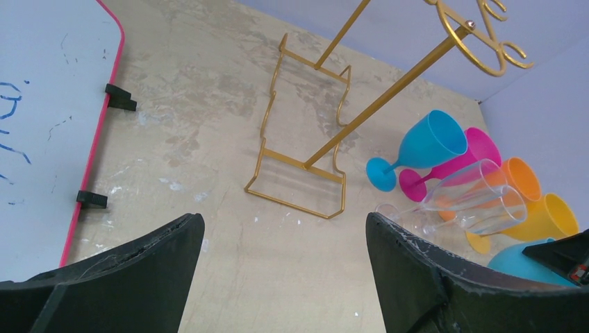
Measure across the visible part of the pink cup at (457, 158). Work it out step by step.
Actual size ≈ 18.2 cm
Opposite edges: (400, 184), (493, 143)
Size in pixels = √((493 − 400)² + (184 − 143)²) = 102 px
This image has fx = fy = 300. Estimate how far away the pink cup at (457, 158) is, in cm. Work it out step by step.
Distance from the camera = focal length × actual size / size in pixels = 300 × 18.2 / 102 = 53.5 cm
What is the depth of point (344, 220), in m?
0.517
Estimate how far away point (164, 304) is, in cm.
10.6
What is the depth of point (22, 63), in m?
0.298
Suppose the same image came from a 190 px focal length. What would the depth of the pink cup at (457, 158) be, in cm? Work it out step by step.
Distance from the camera = focal length × actual size / size in pixels = 190 × 18.2 / 102 = 33.9 cm
